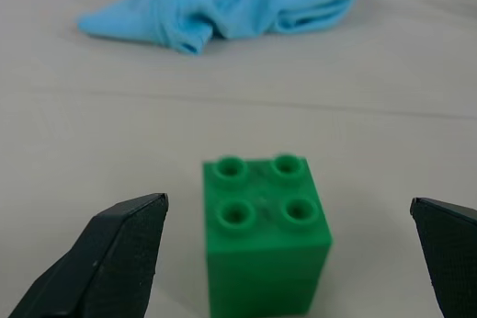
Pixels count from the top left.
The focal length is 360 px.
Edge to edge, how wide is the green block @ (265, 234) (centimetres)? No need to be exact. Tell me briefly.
A gripper closing on the green block @ (265, 234) needs an opening of about 3 cm.
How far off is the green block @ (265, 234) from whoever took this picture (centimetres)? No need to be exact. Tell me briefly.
The distance between the lens and the green block @ (265, 234) is 9 cm.
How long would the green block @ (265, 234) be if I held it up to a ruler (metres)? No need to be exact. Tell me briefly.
The overall length of the green block @ (265, 234) works out to 0.05 m.
